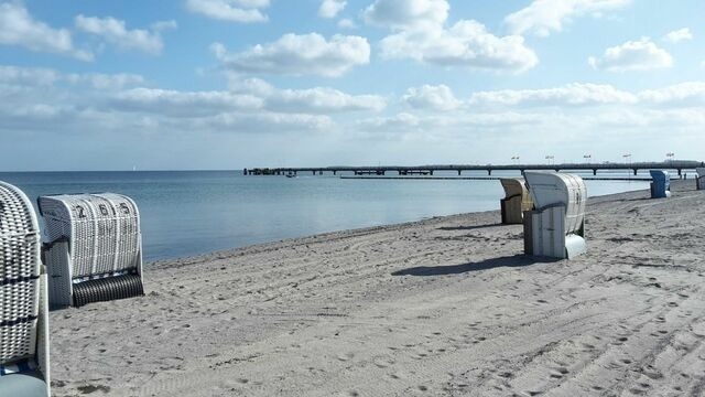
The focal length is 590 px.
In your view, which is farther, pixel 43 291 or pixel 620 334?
pixel 620 334

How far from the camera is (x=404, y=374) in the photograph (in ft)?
14.8

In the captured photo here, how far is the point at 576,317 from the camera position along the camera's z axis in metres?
6.06

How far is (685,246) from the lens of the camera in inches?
420

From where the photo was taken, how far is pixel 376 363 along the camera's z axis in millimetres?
4754

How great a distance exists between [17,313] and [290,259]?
8.48 metres

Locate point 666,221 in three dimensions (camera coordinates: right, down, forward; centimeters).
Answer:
(805, 58, 1520)

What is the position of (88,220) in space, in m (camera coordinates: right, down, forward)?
(-3.19, 0.26, 7.17)

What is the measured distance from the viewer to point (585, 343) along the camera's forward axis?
5.14 m

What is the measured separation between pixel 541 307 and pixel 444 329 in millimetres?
1439

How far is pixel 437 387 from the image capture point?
423 centimetres

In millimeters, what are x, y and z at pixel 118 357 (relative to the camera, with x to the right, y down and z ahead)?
(-2019, 1373, 5121)

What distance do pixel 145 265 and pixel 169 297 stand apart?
22.2 feet

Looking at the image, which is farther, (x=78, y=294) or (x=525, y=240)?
(x=525, y=240)

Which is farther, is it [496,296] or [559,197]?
[559,197]

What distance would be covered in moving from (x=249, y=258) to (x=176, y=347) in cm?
704

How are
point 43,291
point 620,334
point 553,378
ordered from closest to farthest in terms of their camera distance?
point 43,291
point 553,378
point 620,334

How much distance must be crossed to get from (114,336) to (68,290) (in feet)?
5.23

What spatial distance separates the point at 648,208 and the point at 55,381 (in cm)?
1932

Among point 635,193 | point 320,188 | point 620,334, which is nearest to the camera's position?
point 620,334

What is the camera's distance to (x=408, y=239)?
14172 millimetres

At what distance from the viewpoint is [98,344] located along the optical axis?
557 cm

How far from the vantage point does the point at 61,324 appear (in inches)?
249
